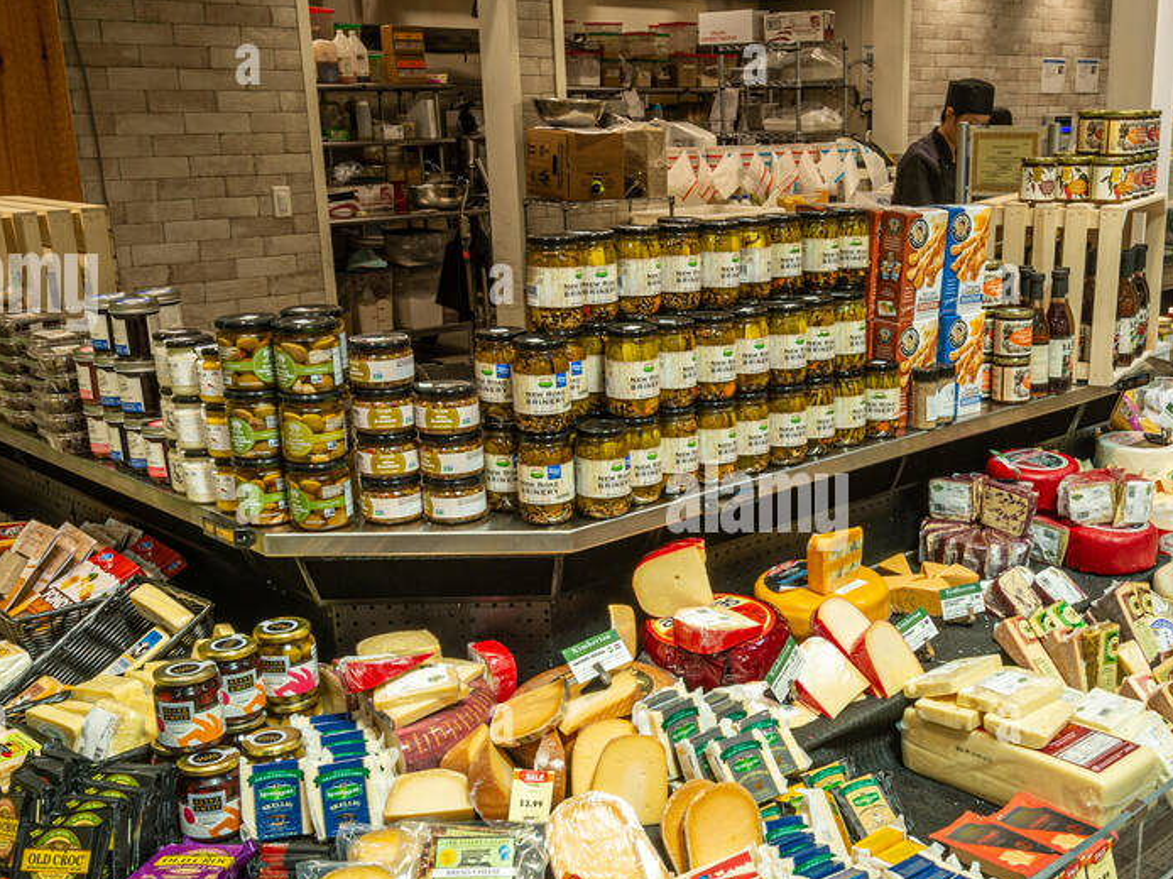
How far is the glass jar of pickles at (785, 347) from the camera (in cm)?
268.9
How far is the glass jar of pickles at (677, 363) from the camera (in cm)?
249.6
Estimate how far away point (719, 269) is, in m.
2.617
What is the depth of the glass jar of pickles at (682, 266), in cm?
253.7
